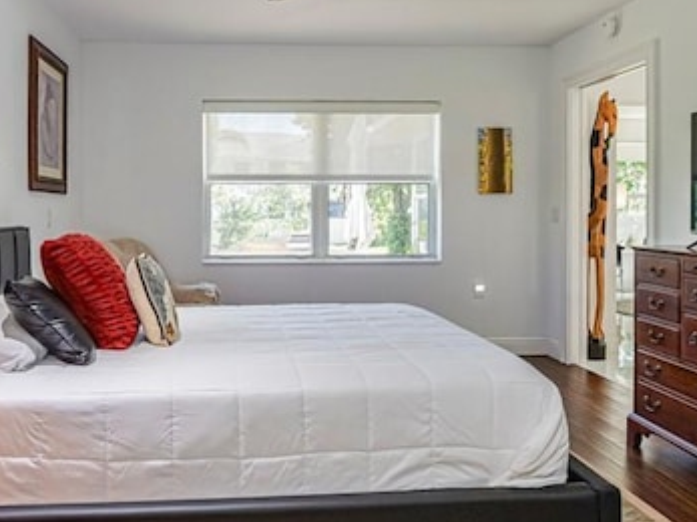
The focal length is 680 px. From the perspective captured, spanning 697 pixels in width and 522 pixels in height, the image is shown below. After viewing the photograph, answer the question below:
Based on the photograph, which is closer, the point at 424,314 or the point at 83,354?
the point at 83,354

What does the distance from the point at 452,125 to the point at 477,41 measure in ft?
2.15

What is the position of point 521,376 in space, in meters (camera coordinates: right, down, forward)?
(0.51, 0.35, 2.16)

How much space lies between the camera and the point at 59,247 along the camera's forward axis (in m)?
2.34

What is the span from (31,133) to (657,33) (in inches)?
143

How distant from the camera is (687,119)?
12.5ft

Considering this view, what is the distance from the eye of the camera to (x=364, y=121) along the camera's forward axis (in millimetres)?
5386

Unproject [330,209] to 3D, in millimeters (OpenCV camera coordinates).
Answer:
(-161, -411, 5399)

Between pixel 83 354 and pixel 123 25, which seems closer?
pixel 83 354

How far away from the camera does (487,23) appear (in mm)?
4773

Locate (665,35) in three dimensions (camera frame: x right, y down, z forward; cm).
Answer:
(176, -127, 400)

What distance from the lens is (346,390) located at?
2.01 meters

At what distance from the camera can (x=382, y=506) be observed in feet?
6.45

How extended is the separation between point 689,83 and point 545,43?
180 cm

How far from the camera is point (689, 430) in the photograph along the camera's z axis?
319 cm

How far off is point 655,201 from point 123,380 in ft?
10.8

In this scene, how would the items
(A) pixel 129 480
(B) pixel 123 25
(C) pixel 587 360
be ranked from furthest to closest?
(C) pixel 587 360, (B) pixel 123 25, (A) pixel 129 480

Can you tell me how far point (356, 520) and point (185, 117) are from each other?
12.7 feet

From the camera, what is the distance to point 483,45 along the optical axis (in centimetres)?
541

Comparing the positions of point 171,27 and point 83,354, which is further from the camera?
point 171,27

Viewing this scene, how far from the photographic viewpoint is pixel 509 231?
5627mm

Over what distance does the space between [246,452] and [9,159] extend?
231 centimetres

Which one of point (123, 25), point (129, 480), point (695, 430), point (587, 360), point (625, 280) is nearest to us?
point (129, 480)
